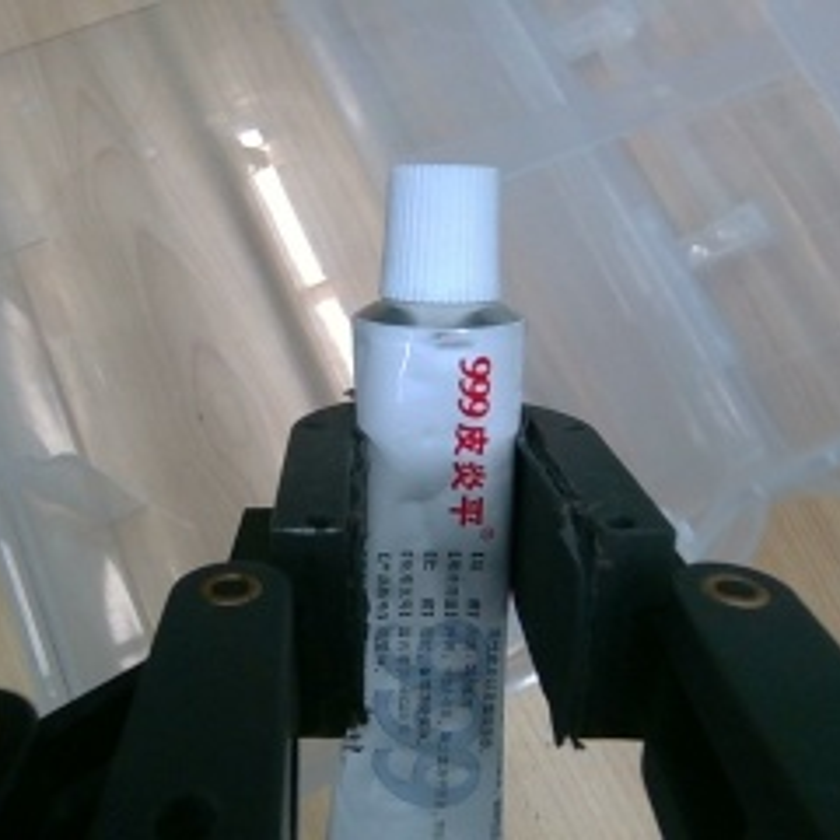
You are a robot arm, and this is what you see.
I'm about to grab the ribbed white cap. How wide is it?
1.3 centimeters.
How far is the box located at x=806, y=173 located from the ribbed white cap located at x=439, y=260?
32.1 centimeters.
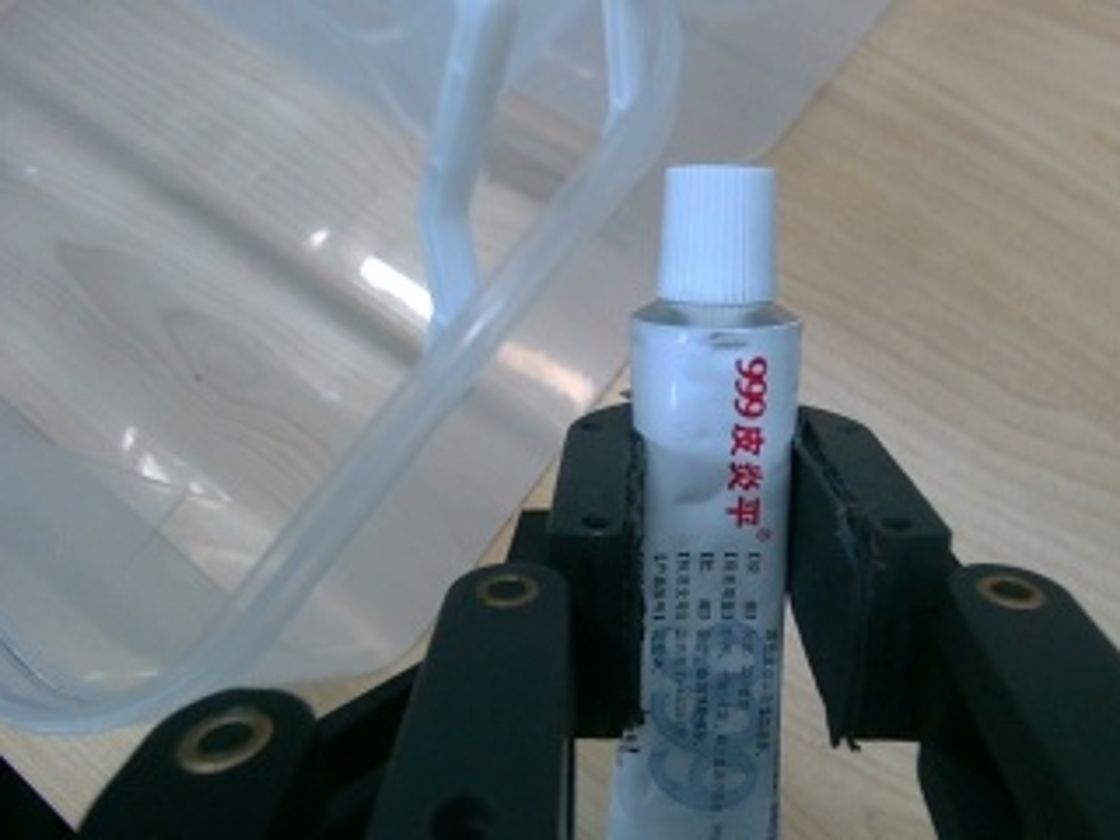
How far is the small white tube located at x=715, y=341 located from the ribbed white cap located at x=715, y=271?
0.9 centimeters.
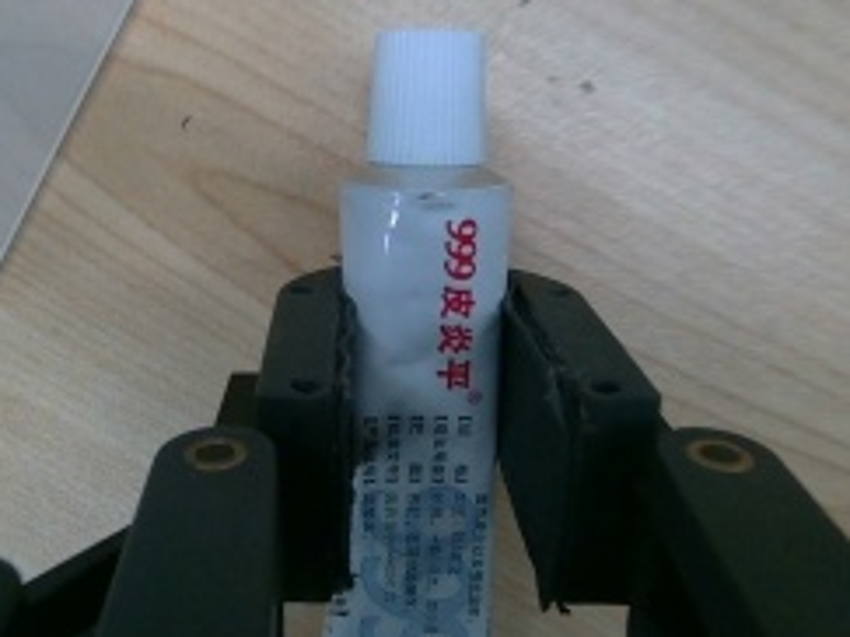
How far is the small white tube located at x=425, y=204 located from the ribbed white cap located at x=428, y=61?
1.7 centimeters.
